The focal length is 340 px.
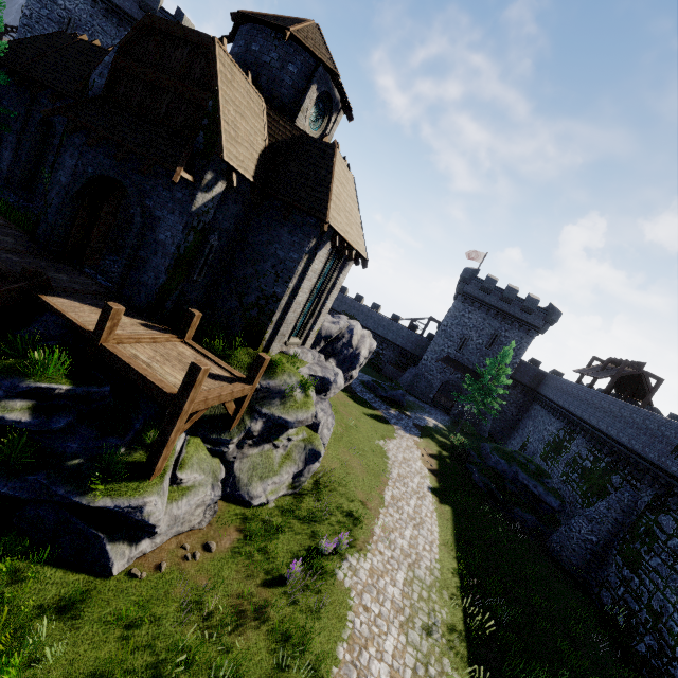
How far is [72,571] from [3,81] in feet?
70.1

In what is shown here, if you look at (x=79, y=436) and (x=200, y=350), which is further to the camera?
(x=200, y=350)

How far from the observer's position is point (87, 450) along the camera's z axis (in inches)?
314

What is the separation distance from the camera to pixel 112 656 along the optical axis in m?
6.48

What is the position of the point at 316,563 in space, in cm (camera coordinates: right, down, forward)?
(-71, 699, 1057)

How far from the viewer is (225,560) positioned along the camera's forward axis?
9.39m

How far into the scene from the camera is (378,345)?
48.6 meters

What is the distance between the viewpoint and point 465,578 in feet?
44.2

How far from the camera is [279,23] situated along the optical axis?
13.3 meters

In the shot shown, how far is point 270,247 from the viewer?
13539 millimetres

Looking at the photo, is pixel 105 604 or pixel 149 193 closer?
pixel 105 604

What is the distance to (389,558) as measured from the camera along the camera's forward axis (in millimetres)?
12820

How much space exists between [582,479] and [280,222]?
27.2 m

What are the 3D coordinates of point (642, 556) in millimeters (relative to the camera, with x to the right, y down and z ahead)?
(15024, 10777, 16781)

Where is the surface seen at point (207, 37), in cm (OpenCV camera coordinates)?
(-415, -947, 1066)

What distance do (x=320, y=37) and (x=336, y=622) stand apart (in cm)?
2213

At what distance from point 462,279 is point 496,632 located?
117 ft

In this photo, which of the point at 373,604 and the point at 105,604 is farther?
the point at 373,604

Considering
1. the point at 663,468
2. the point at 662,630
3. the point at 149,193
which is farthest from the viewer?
the point at 663,468

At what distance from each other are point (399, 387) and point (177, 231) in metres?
27.2

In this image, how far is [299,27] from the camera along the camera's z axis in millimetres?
14008

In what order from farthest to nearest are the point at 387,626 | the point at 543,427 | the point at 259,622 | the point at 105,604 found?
the point at 543,427, the point at 387,626, the point at 259,622, the point at 105,604

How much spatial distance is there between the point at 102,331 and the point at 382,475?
1391 cm
